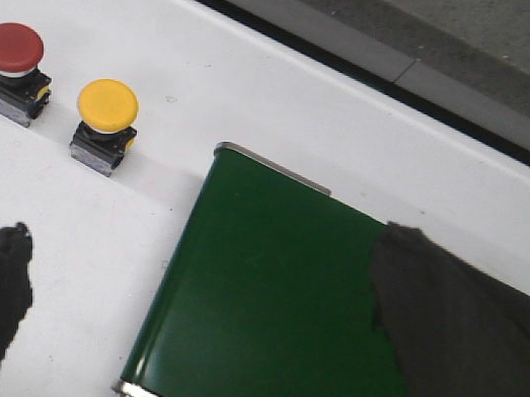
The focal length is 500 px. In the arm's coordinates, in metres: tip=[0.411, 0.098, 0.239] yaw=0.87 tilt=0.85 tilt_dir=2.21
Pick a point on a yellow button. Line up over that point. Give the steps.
Yellow button: at (107, 104)
Where the gripper would land: (95, 357)
Offset right in the picture ≈ -0.017 m (as if seen from straight overhead; perspective puts the point's pixel right of the landing spot)
Offset up in the picture ≈ 0.141 m
Picture right, in the arm's axes = (cos(yaw), sin(yaw)) = (cos(0.87), sin(0.87)) = (0.645, 0.764)
Picture up, in the arm's axes = (-sin(yaw), cos(yaw)) = (-0.764, 0.645)
Move = offset right × picture right + offset up × picture up = -0.017 × (0.645, 0.764) + 0.141 × (-0.764, 0.645) = (-0.119, 0.078) m
Target = tip + move = (0.411, 0.098) + (-0.119, 0.078) = (0.292, 0.176) m
Distance to move = √((-0.119)² + 0.078²) = 0.142 m
Lined up to begin with (within 0.02 m)? 0.142 ≥ 0.02, so no
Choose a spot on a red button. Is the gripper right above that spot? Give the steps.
Red button: at (10, 46)
Where the gripper would land: (95, 357)
Offset right in the picture ≈ -0.080 m
Offset up in the picture ≈ 0.174 m
Picture right, in the arm's axes = (cos(yaw), sin(yaw)) = (cos(0.87), sin(0.87)) = (0.645, 0.764)
Picture up, in the arm's axes = (-sin(yaw), cos(yaw)) = (-0.764, 0.645)
Move = offset right × picture right + offset up × picture up = -0.080 × (0.645, 0.764) + 0.174 × (-0.764, 0.645) = (-0.185, 0.051) m
Target = tip + move = (0.411, 0.098) + (-0.185, 0.051) = (0.226, 0.149) m
Distance to move = √((-0.185)² + 0.051²) = 0.192 m
Lined up (within 0.02 m)? 0.192 ≥ 0.02, so no
